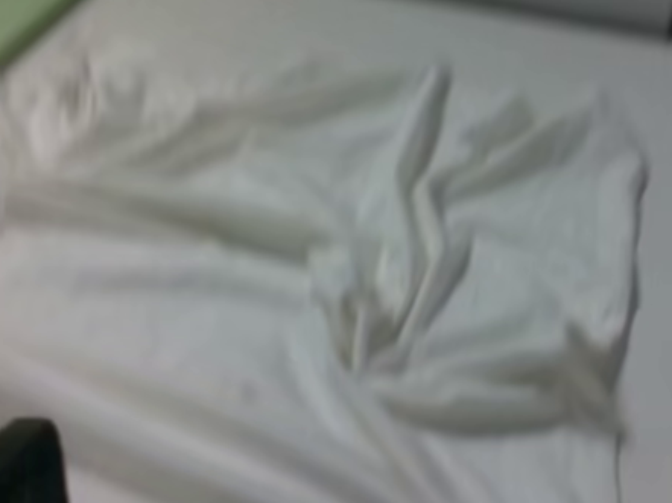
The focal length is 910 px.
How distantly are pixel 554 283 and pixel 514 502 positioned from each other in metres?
0.12

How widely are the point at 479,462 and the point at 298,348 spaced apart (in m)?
0.11

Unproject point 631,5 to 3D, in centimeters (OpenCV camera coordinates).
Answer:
(20.2, -16.8, 61.7)

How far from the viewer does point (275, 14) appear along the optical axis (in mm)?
695

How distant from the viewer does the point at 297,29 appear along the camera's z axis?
67.5 centimetres

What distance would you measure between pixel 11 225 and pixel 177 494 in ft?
0.75

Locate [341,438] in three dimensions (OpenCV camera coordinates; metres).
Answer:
(0.002, 0.084, 0.414)

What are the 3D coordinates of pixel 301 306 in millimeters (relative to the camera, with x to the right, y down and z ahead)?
(-18, 28, 478)

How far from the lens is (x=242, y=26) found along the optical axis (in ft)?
2.25

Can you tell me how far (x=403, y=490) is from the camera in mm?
394

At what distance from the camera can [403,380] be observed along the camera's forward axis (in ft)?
1.43

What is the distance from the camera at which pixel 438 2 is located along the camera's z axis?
26.61 inches

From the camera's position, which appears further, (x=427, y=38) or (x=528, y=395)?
(x=427, y=38)

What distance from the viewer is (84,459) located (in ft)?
1.39

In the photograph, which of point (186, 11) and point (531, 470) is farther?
point (186, 11)

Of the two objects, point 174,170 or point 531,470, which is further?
point 174,170

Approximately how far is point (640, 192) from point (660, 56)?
0.477 feet

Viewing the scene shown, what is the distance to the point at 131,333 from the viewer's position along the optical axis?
0.49m

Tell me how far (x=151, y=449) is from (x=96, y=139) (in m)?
0.24

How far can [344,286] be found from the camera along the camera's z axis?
47.8 cm

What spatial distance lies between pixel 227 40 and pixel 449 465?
386 mm
